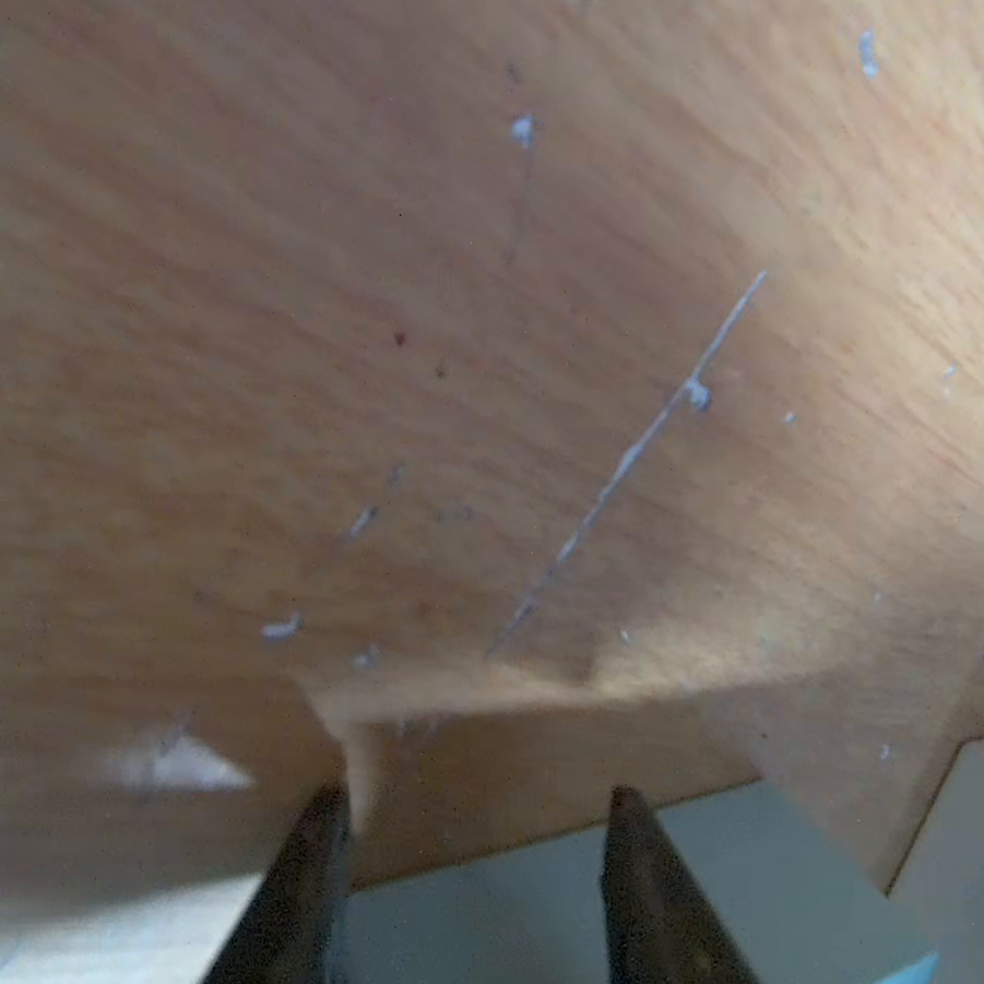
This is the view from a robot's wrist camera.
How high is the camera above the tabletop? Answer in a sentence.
The camera is at 0.070 m.
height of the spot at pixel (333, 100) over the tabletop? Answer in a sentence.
Its height is 0.000 m.
